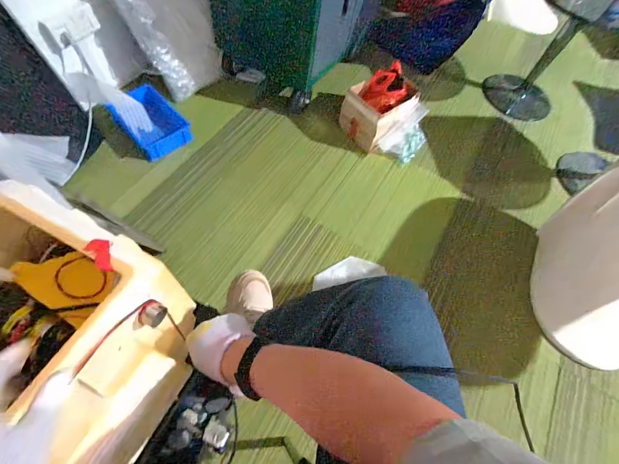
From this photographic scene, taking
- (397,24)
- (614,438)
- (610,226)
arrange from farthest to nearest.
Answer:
(397,24) > (610,226) > (614,438)

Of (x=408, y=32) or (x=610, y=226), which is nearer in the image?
(x=610, y=226)

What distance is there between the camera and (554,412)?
938 millimetres

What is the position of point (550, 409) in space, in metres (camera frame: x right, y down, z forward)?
(0.722, 0.532, 0.942)

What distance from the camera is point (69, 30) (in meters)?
1.08

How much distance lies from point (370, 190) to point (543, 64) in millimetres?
1121

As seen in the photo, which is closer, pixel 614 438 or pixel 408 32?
pixel 614 438

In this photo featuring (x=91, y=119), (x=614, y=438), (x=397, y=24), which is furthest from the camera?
(x=397, y=24)

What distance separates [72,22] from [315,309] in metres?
1.31

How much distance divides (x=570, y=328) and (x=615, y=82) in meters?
1.55

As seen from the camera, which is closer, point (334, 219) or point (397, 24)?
point (334, 219)

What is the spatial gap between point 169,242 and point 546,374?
4.237 ft

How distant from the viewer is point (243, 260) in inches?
41.43

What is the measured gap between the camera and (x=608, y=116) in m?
1.80

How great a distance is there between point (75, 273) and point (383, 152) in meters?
1.13

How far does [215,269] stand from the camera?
102.8 centimetres

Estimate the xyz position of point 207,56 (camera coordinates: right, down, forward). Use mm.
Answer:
(-447, -765, 1373)

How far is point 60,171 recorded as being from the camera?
3.499ft

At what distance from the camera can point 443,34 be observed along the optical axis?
4.550ft

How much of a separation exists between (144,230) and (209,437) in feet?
2.31

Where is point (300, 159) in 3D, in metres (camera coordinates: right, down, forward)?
(-0.037, -0.301, 1.314)

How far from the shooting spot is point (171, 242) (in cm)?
108.8

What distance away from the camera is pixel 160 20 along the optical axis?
1.23 meters
